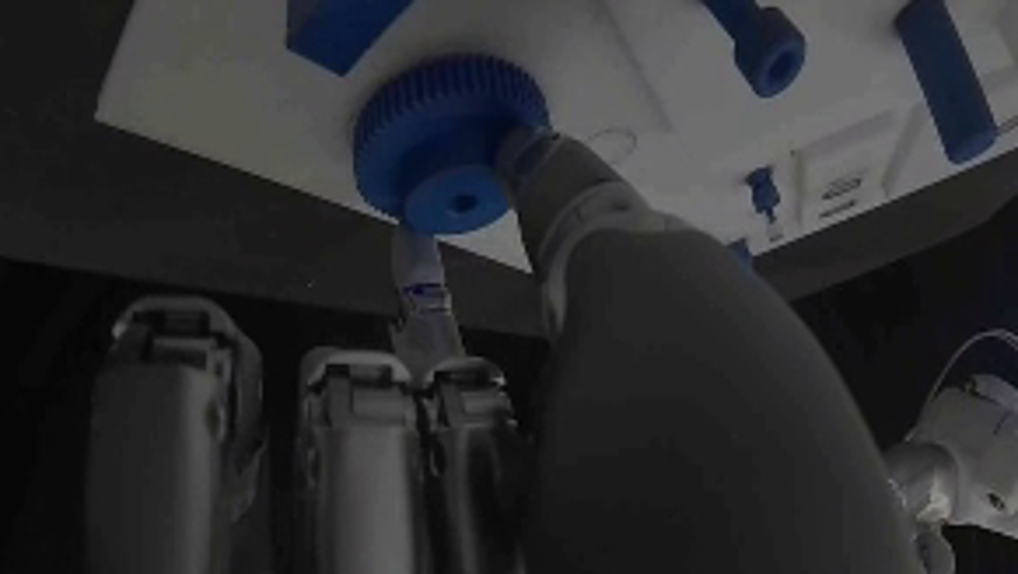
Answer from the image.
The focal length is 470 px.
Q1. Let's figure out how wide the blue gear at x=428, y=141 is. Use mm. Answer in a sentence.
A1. Side to side, the width of the blue gear at x=428, y=141 is about 36 mm.

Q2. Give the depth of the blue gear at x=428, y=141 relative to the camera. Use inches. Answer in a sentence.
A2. The depth of the blue gear at x=428, y=141 is 4.8 in.

